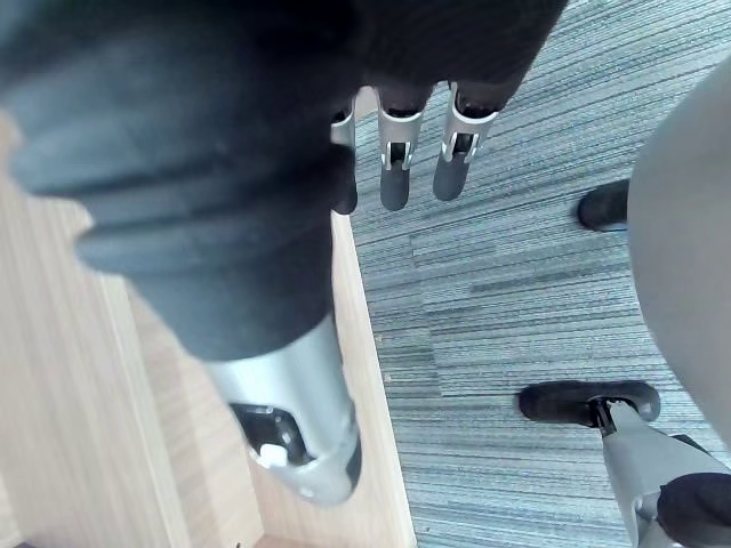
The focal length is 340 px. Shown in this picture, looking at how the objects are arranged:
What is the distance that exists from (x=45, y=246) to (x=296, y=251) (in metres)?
0.382

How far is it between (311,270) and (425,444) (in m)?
0.716

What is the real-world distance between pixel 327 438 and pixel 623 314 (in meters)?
0.605

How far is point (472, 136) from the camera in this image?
0.437 feet

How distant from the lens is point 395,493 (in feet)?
2.276

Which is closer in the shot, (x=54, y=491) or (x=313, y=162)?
(x=313, y=162)

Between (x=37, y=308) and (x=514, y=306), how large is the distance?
2.066 feet

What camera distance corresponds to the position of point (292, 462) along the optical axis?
6.7cm

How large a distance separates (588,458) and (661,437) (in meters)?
0.180

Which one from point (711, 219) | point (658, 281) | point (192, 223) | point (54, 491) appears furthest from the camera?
point (54, 491)

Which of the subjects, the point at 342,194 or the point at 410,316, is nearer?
the point at 342,194

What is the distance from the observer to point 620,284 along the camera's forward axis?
1.685ft

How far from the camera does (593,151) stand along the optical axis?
1.654 ft

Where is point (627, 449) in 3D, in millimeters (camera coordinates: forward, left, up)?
(407, -323, -193)

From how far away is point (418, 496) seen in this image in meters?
0.710

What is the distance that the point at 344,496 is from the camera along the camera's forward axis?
79 mm

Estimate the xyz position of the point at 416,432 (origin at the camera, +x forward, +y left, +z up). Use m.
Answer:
(0.692, -0.121, -0.291)

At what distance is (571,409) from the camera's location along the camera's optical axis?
0.554m

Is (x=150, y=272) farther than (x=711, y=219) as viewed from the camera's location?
No

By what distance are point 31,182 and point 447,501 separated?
805 millimetres

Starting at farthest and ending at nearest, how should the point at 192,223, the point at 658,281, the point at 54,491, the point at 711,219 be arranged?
the point at 54,491 → the point at 658,281 → the point at 711,219 → the point at 192,223

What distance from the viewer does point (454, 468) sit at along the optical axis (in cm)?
66.8

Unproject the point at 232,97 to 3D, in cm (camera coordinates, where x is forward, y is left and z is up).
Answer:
(4.4, 1.6, 2.4)
